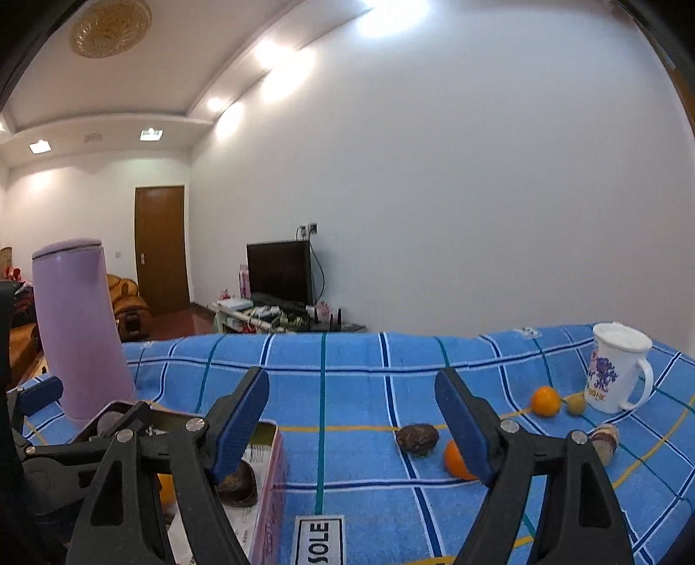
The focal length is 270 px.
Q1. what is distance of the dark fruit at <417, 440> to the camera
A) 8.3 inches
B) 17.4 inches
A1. A) 8.3 inches

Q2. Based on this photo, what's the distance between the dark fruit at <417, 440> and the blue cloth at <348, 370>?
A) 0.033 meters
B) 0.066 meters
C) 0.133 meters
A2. C) 0.133 meters

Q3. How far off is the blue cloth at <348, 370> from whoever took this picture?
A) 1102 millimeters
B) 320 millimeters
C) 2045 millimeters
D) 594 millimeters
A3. B) 320 millimeters

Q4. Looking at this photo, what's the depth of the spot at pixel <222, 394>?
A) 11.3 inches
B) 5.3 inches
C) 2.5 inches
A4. A) 11.3 inches

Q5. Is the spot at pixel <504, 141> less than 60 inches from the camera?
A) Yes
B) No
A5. A) Yes

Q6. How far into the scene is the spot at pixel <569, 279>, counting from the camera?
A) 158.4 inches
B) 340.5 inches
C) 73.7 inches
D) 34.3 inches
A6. D) 34.3 inches

